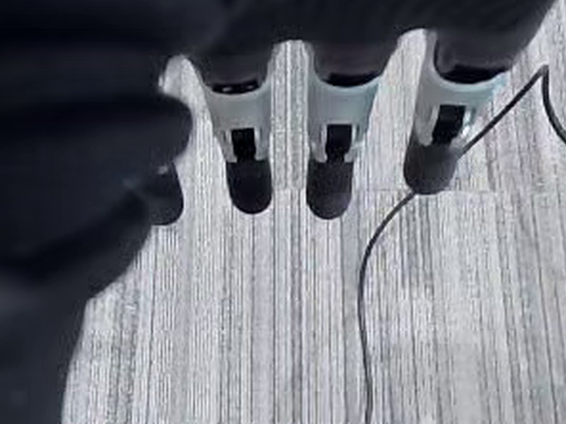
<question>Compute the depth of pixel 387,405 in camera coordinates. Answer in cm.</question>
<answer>60.4 centimeters.</answer>
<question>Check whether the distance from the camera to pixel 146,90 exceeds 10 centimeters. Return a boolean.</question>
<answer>False</answer>
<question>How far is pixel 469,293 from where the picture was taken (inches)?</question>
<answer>25.5 inches.</answer>
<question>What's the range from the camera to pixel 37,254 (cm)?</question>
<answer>5.8 centimeters.</answer>
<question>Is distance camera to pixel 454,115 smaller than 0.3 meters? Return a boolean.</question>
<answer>True</answer>
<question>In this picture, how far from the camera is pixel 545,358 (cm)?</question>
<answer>63.3 centimeters.</answer>
